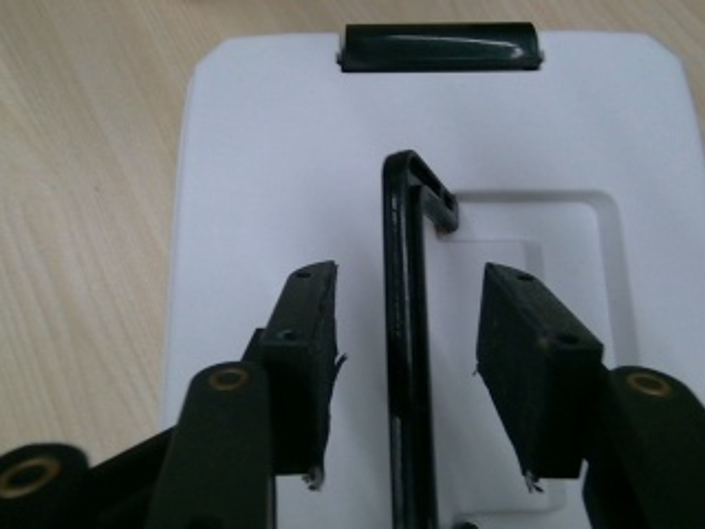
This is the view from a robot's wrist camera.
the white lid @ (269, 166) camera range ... 15.6 cm
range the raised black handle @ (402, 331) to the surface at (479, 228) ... 6.3 cm
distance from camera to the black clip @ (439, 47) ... 16.2 cm
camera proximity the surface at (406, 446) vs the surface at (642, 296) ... The surface at (406, 446)
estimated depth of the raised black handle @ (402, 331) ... 10.5 cm
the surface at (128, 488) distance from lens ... 6.3 cm
